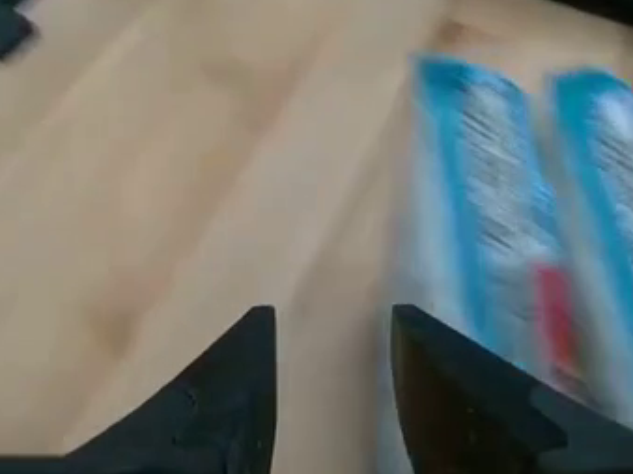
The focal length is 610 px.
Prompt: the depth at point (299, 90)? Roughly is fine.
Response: 29 centimeters

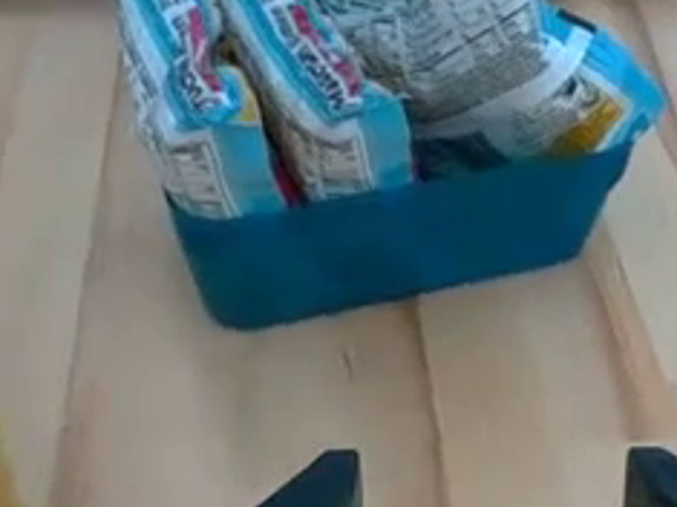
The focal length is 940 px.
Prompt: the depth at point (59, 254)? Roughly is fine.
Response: 41 centimeters

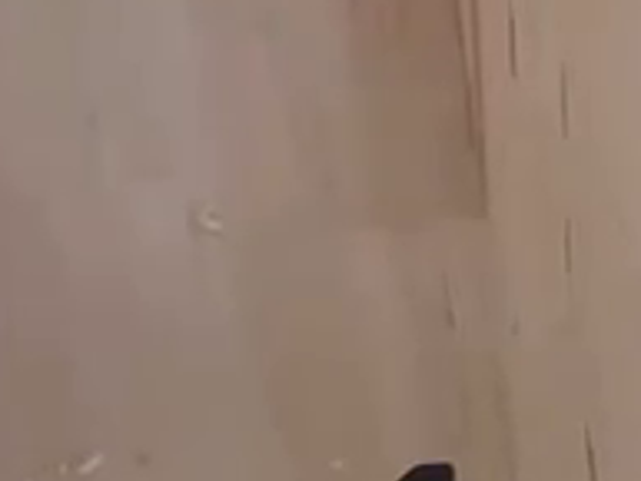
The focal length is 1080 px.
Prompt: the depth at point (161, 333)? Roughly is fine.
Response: 18 centimeters

